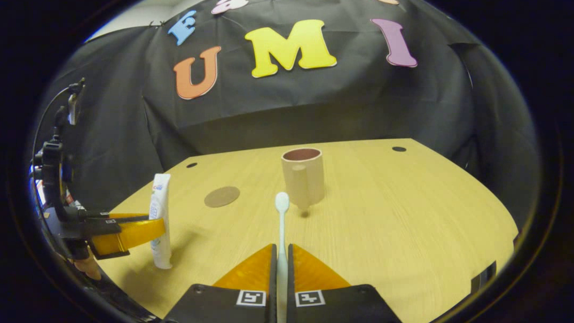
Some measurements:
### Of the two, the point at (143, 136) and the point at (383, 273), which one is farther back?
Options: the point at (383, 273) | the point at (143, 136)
the point at (143, 136)

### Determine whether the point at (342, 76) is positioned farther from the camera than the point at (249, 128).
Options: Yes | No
No

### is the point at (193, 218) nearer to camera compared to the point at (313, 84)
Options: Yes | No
Yes

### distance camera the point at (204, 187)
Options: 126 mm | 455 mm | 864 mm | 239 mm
455 mm

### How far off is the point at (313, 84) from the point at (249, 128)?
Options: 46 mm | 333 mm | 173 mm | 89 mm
333 mm

